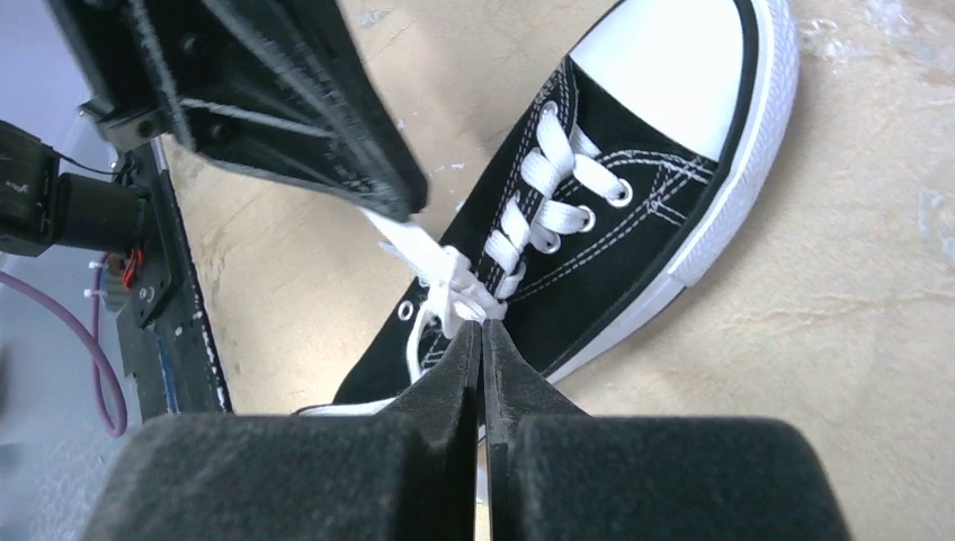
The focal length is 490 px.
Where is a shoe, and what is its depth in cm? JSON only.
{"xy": [601, 214], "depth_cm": 16.8}
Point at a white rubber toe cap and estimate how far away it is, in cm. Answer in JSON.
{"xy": [661, 51], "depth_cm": 15.2}
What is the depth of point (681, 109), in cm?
15.0
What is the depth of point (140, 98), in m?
0.154
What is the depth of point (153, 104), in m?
0.156
